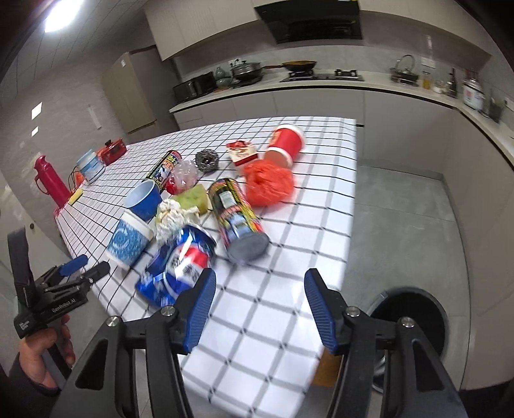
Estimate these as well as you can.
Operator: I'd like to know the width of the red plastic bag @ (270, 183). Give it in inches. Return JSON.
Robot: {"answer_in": 2.8}
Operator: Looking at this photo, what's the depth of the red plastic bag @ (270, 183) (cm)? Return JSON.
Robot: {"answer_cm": 28.0}
